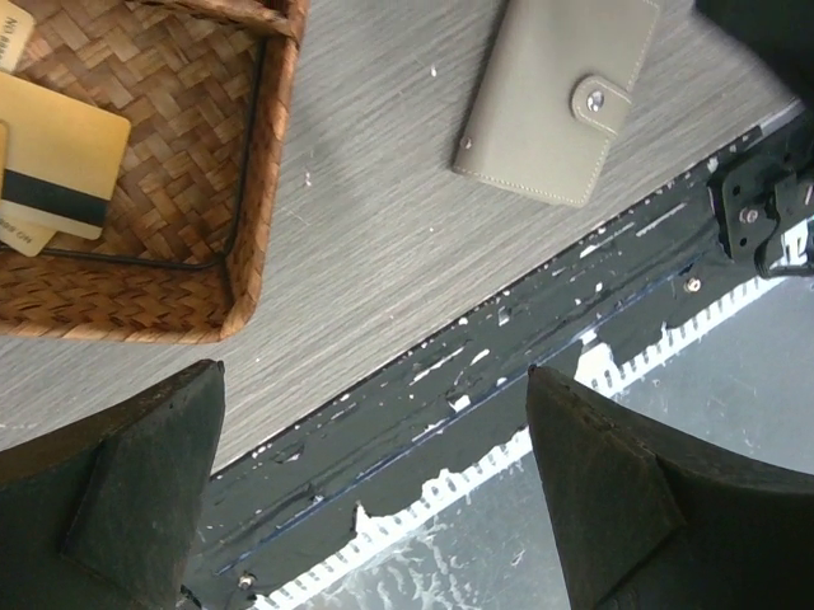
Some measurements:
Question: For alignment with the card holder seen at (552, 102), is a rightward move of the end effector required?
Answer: yes

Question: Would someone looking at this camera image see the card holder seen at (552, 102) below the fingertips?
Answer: no

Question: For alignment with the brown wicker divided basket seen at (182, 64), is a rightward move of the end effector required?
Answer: no

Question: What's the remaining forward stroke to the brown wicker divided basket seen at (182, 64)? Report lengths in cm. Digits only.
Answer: 13.9

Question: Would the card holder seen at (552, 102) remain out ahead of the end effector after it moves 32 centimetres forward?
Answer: no

